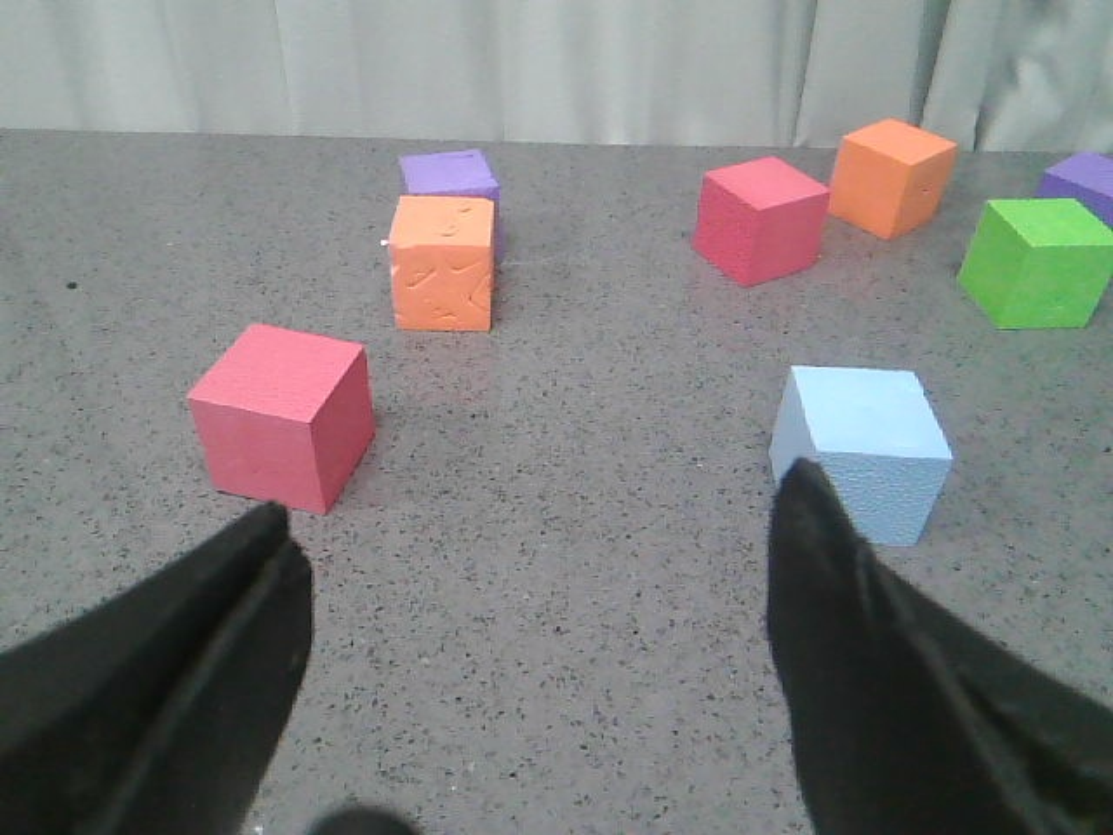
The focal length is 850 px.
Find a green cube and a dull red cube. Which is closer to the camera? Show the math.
Green cube: pixel (1037, 265), depth ≈ 52.1 cm
Dull red cube: pixel (284, 421), depth ≈ 37.9 cm
Comparison: 37.9 < 52.1
Closer to the camera: dull red cube
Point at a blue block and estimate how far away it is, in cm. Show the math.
Position in the image: (863, 421)
Opposite edges: (778, 419), (945, 474)
Size in pixels = sqrt((945 - 778)^2 + (474 - 419)^2) = 176 px
Physical size ≈ 7.9 cm
Depth = focal length * physical size / size in pixels = 850 * 7.9 / 176 = 38.2 cm
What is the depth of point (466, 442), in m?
0.46
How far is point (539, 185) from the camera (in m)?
0.70
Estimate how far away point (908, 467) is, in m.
0.38
